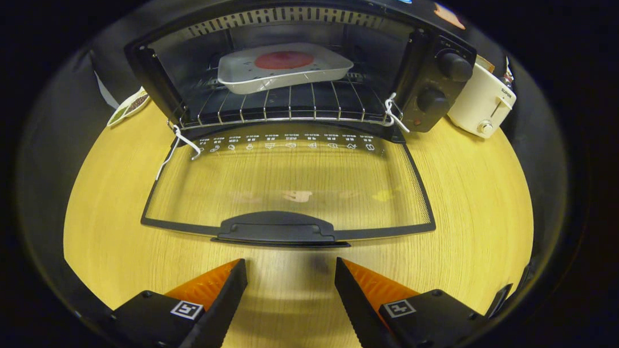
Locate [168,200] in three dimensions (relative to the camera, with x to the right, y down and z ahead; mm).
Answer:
(-150, 30, 152)

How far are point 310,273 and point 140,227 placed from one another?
20.2 cm

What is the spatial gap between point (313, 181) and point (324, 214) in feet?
0.124

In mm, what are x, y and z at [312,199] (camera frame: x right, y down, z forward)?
(3, 27, 166)

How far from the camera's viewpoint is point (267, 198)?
0.165 meters

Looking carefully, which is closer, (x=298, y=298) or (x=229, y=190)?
(x=298, y=298)

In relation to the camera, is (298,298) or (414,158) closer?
(298,298)

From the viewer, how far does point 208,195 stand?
16.2 cm

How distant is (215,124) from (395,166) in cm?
21.6

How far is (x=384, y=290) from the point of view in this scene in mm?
83

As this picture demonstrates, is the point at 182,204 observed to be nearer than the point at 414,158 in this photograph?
Yes

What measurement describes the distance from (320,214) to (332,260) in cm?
4.9

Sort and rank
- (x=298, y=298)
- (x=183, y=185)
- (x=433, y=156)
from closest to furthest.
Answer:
(x=298, y=298) < (x=183, y=185) < (x=433, y=156)

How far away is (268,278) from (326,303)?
0.058m

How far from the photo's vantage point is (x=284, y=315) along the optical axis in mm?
110

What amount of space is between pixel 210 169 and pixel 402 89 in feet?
0.760

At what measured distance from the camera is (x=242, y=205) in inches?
6.27

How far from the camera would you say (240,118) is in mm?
187

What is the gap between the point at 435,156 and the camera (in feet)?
0.704

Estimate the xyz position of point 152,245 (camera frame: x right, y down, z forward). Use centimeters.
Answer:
(-17.0, 8.6, 12.9)

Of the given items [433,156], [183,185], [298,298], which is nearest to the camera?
[298,298]

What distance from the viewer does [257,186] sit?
171mm

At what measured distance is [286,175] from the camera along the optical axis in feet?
0.584
